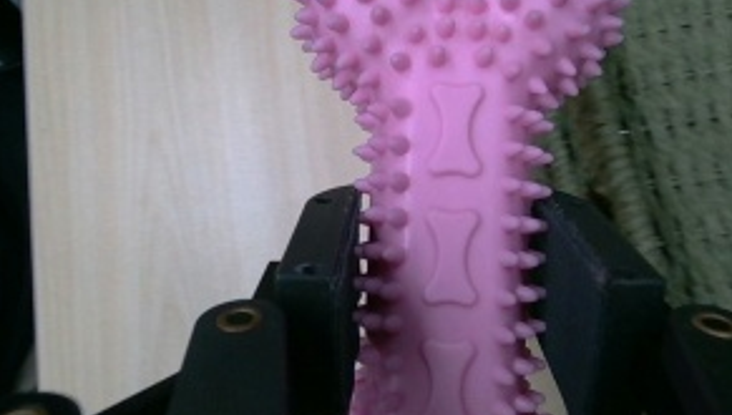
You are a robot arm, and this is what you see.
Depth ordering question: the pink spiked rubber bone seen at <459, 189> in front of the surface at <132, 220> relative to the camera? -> Yes.
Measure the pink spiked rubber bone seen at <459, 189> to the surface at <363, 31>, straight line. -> 2.7 centimetres.
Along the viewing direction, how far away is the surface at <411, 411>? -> 7.1 centimetres.
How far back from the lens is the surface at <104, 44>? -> 29.9 centimetres.
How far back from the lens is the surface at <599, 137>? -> 24.2 centimetres.
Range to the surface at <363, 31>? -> 7.8 centimetres.
